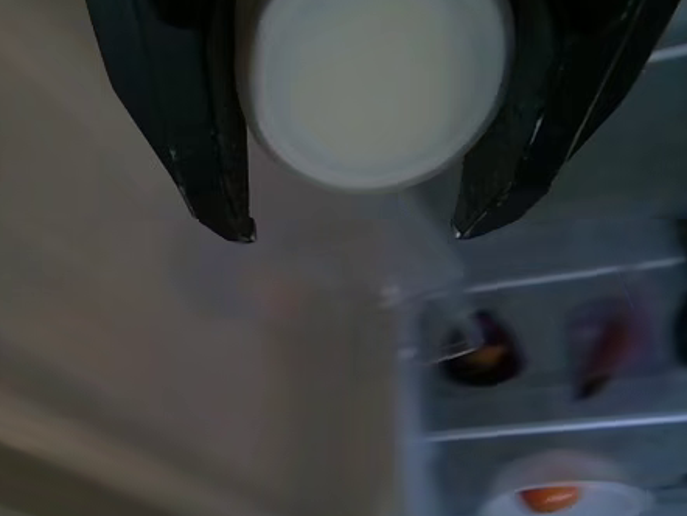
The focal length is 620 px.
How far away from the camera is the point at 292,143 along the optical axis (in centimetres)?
8.5

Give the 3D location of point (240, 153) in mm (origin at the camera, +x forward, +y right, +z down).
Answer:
(88, -15, -15)

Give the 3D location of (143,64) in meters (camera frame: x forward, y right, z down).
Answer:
(0.070, -0.023, -0.022)

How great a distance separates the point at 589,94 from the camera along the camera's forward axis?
7.7cm

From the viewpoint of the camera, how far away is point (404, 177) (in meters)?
0.090

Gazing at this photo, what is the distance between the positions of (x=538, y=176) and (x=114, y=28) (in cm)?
5.7

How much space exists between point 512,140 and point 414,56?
0.019 m

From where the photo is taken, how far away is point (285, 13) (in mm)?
76

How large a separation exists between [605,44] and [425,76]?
0.021 meters

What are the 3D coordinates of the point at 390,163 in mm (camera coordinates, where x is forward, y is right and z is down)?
(88, 6, -13)

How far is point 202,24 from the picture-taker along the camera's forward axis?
0.069 meters

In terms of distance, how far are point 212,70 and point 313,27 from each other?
0.045 feet

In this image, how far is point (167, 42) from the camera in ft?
0.224

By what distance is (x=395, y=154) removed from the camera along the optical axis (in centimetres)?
8.7

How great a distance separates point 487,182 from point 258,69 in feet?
0.124

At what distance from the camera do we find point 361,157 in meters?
0.087

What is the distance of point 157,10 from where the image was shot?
6.6 cm
